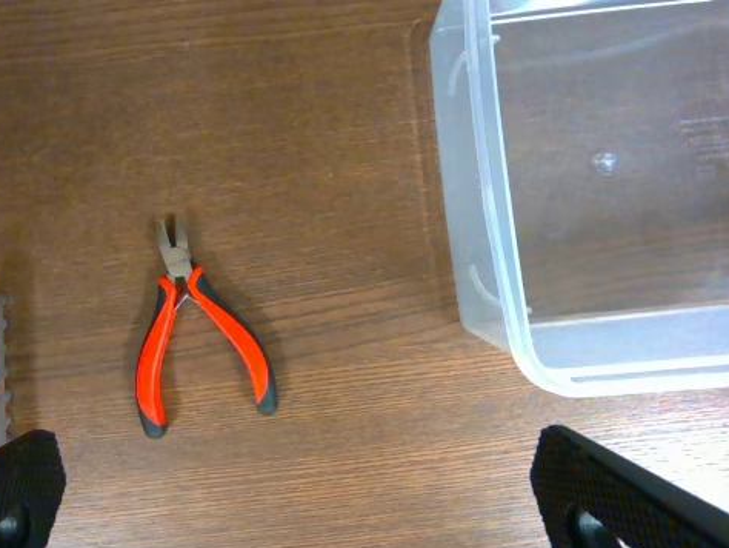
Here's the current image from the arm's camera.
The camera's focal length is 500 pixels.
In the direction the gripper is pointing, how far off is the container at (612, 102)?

0.205 meters

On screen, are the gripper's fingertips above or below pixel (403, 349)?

below

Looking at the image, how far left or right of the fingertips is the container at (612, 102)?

0.165 meters to the right

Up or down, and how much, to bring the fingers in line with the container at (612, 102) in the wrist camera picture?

0.040 meters up

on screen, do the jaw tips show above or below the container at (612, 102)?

below

